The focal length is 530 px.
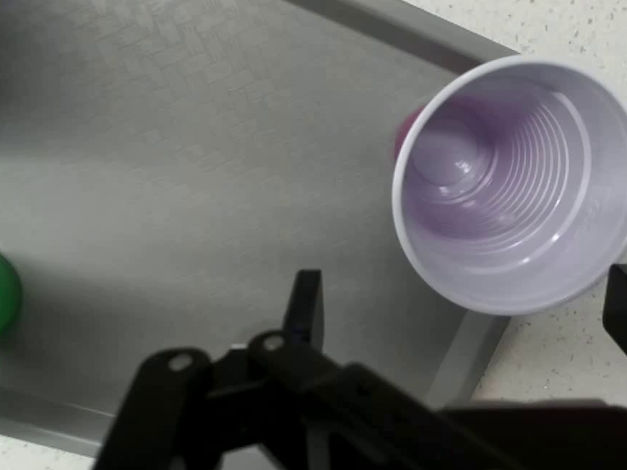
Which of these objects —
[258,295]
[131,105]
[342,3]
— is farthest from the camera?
[258,295]

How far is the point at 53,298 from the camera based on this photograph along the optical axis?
319mm

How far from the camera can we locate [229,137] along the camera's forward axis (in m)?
0.291

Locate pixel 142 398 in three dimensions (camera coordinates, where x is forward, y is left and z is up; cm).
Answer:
(9.8, 3.0, -2.9)

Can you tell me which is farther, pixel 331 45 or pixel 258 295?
pixel 258 295

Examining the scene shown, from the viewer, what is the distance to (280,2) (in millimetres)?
271

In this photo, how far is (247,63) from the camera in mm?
280

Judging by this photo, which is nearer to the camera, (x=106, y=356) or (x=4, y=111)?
(x=4, y=111)

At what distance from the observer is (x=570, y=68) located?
167 millimetres

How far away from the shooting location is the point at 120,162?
0.970 feet

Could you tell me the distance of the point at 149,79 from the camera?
28.3cm

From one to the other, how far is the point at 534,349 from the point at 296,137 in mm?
203

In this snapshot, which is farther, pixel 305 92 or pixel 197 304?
pixel 197 304

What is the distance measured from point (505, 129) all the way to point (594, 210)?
81mm

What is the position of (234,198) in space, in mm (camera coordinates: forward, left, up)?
(301, 44, 21)

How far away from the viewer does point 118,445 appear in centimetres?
8.7

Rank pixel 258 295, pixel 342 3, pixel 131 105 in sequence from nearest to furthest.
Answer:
pixel 342 3 < pixel 131 105 < pixel 258 295

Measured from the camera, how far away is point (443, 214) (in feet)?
0.988

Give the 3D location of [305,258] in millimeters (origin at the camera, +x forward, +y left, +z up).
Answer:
(311, 4, -14)

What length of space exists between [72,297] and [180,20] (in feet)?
0.548

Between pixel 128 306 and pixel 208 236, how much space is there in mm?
64

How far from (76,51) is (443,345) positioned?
0.263m

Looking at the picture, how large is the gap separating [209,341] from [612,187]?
237mm
